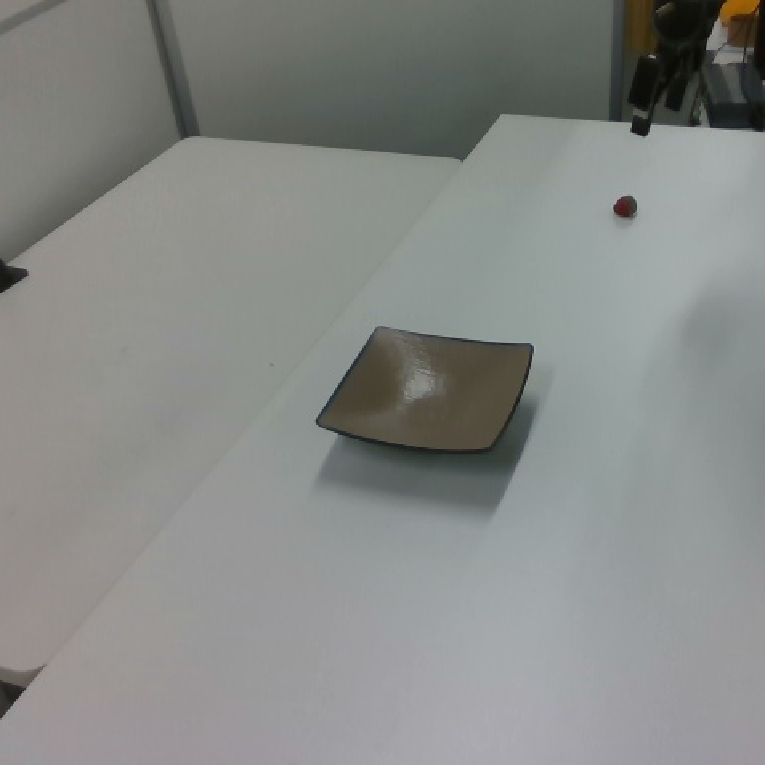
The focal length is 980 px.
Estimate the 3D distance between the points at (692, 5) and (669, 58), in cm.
6.3
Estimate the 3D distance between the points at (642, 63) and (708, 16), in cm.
8.7
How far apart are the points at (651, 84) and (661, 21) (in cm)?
7.0
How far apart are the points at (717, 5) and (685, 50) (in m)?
0.07
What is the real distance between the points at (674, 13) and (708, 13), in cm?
3.8
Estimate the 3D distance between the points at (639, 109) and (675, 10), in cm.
11.9
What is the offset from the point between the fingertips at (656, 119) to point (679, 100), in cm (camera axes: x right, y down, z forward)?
3.2, -2.9, 1.5
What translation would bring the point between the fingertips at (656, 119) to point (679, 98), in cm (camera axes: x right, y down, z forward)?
3.2, -3.0, 1.4
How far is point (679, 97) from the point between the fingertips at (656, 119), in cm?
4.7
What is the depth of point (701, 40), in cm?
113.2
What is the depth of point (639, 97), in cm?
115.7
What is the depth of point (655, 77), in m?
1.13
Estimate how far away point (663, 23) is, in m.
1.12
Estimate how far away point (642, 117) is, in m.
1.18
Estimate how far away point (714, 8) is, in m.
1.11
